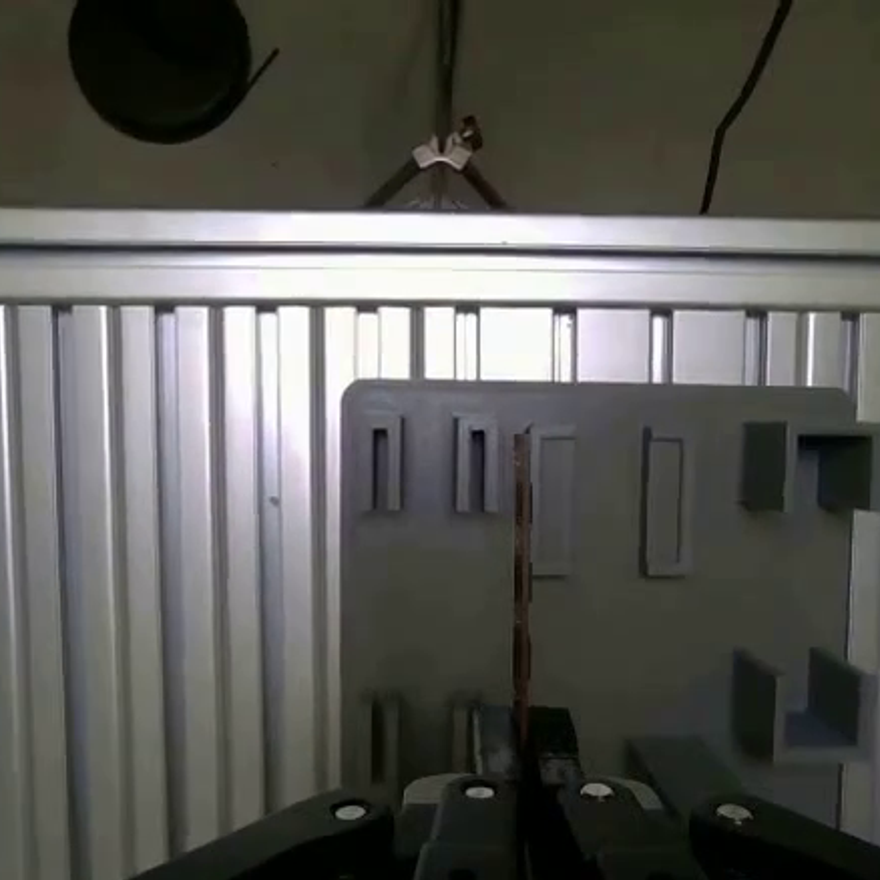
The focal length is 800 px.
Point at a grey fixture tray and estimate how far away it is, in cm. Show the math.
Position in the image: (696, 507)
Edge pixels: (343, 578), (846, 606)
Span in pixels = √((846 - 343)² + (606 - 578)²) = 504 px
Actual span ≈ 20.5 cm
Distance from the camera = focal length × actual span / span in pixels = 800 × 20.5 / 504 = 32.5 cm
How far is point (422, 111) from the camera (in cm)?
112.1
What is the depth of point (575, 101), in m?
1.13
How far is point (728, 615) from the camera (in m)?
0.32
